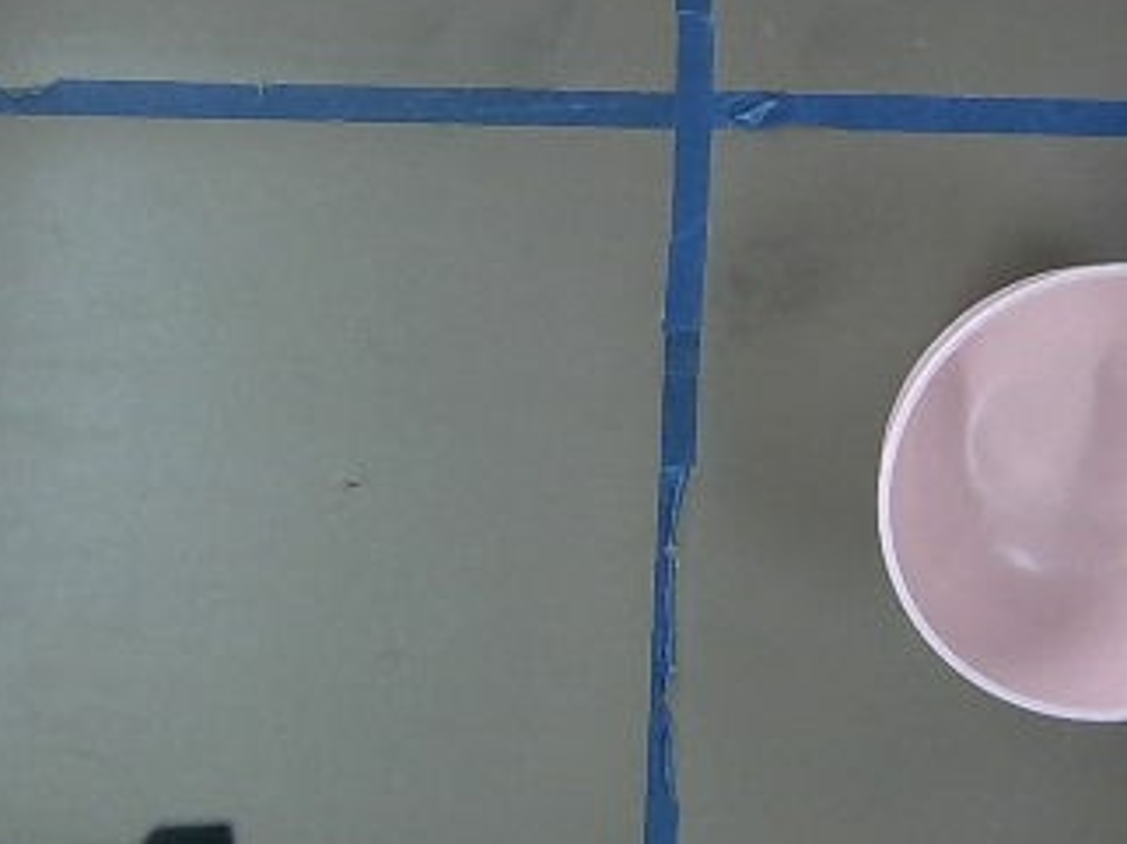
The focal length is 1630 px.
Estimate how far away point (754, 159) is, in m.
0.444
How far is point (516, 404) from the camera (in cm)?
45.6
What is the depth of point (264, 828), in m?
0.478
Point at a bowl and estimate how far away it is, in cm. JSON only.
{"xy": [1121, 464], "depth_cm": 45.8}
